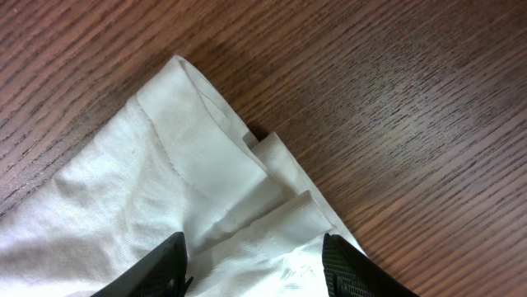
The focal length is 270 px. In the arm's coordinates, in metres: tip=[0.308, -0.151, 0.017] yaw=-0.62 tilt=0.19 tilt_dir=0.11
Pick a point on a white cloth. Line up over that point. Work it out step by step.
White cloth: pixel (174, 172)
Going straight down, the gripper lands at: (254, 215)
Offset right in the picture: about -0.032 m
Offset up in the picture: about 0.020 m
Picture right, in the arm's axes = (cos(yaw), sin(yaw)) = (cos(-0.62), sin(-0.62)) = (0.814, -0.581)
Picture up, in the arm's axes = (-sin(yaw), cos(yaw)) = (0.581, 0.814)
Move = offset right * picture right + offset up * picture up = -0.032 * (0.814, -0.581) + 0.020 * (0.581, 0.814) = (-0.014, 0.035) m
Target = tip + move = (0.308, -0.151) + (-0.014, 0.035) = (0.294, -0.116) m
Distance to move = sqrt((-0.014)^2 + 0.035^2) = 0.038 m
Lined up to begin with (within 0.02 m)? 0.038 >= 0.02, so no
